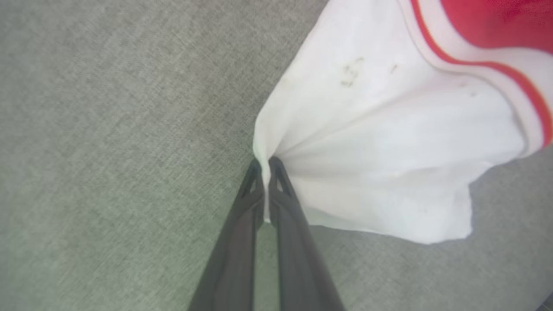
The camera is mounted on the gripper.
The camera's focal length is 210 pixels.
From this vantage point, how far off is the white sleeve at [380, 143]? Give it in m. Approximately 0.094 metres
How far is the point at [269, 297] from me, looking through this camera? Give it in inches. Approximately 4.1 inches
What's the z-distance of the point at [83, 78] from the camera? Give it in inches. Approximately 3.8 inches
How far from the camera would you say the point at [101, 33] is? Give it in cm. Approximately 9.5 centimetres
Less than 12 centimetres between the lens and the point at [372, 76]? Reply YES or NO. YES
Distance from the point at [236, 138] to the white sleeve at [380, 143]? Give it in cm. Approximately 6.5 centimetres
